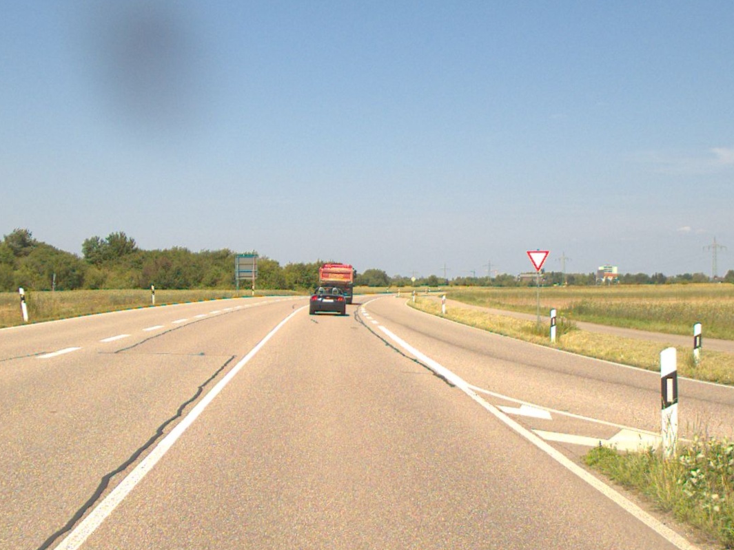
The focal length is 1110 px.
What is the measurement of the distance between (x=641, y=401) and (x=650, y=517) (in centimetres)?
836

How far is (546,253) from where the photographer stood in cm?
4041

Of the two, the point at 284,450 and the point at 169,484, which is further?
the point at 284,450

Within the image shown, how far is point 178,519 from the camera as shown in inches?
279

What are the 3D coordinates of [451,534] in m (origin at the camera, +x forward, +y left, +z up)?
(6.83, -0.52, -1.52)

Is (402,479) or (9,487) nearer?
(9,487)

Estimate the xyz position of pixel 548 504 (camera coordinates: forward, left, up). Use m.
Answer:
(7.86, -1.28, -1.55)

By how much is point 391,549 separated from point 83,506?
2.29m

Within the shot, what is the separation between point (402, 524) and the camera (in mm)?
7100

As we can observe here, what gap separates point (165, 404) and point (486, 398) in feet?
14.4

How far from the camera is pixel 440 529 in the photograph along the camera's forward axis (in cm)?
696

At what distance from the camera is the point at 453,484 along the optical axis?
853 cm

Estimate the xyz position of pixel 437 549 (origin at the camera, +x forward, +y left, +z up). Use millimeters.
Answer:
(6507, -410, -1534)

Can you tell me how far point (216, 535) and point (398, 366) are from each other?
548 inches

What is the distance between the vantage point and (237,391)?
15.2m

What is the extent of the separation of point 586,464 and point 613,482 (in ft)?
2.81

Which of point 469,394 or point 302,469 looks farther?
point 469,394

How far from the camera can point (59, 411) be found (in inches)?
496

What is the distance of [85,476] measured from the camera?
28.6 ft

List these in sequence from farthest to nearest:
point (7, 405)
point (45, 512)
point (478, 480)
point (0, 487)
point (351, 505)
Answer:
1. point (7, 405)
2. point (478, 480)
3. point (0, 487)
4. point (351, 505)
5. point (45, 512)

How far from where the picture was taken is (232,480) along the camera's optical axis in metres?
8.60

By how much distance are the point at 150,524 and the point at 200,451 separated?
9.80 feet

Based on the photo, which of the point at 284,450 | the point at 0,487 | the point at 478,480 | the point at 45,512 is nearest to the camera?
the point at 45,512
